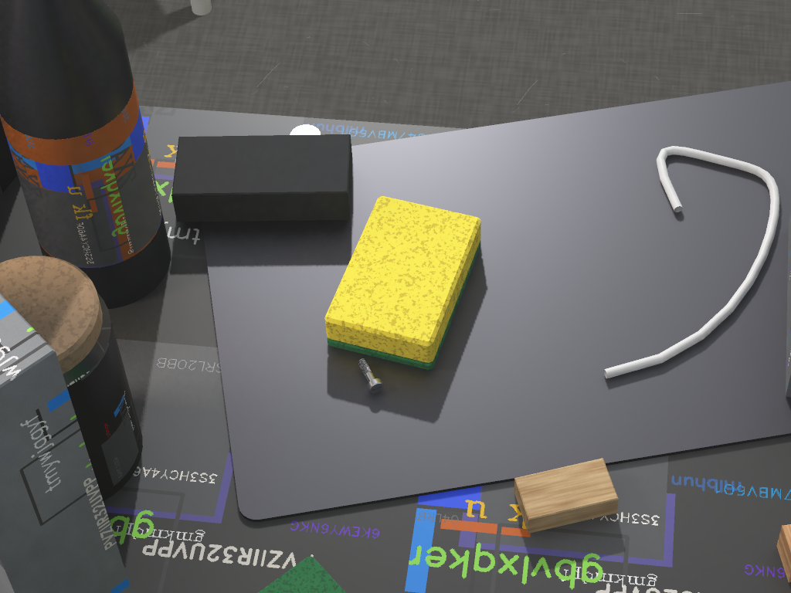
Question: camera to the spot at (789, 553) distance pls
Measure in inches.
Answer: 37 inches.

Question: depth of the box at (263, 177)
Measure in inches.
Answer: 43 inches.

Question: quick q: the block at (565, 496) under 18 inches from the cam?
Answer: No.

Question: distance camera the sponge at (404, 282)
Measure in inches.
Answer: 41 inches.

Question: Estimate the camera's range to the spot at (174, 357). Measure in inches.
Answer: 42 inches.

Question: In the actual world, the spot at (252, 147) is how far from the block at (565, 496)? Measure in inches.
Answer: 12 inches.

Question: How far are the spot at (789, 553) and the sponge at (404, 282) from each other? Measure in inches.
Answer: 11 inches.

